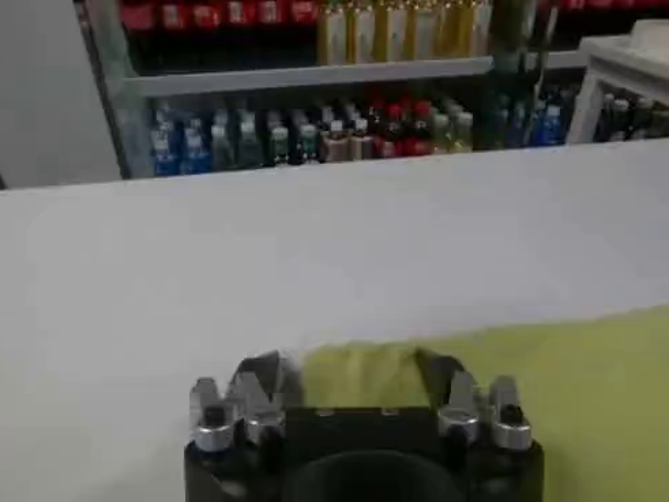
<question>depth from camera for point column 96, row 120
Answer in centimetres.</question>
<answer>154.4 cm</answer>
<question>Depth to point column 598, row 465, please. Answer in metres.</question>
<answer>0.189 m</answer>
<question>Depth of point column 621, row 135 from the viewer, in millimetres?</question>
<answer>1348 mm</answer>
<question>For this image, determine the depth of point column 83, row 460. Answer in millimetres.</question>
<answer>190 mm</answer>
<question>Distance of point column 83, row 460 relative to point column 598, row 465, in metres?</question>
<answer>0.220 m</answer>
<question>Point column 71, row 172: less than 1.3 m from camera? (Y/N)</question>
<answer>N</answer>
